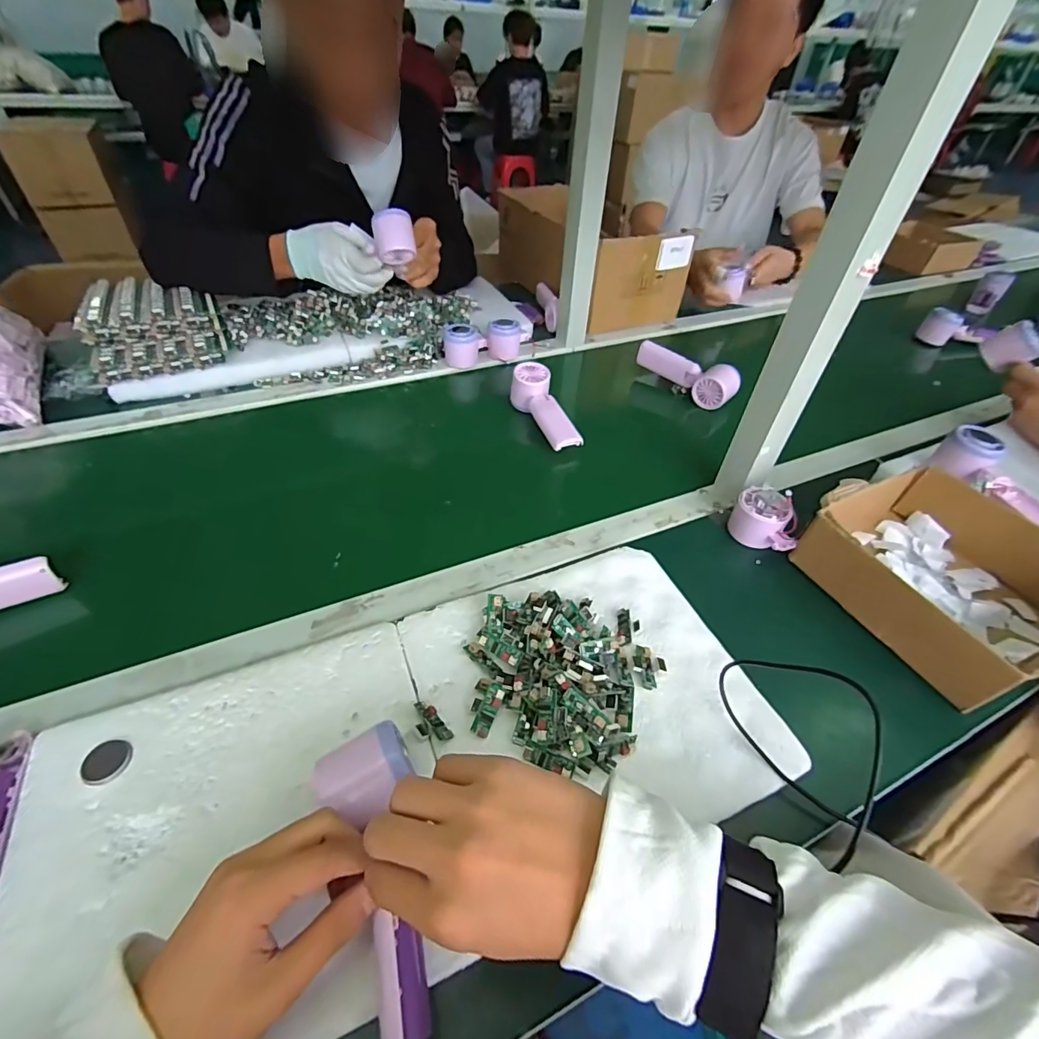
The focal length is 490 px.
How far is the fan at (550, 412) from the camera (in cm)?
68.8
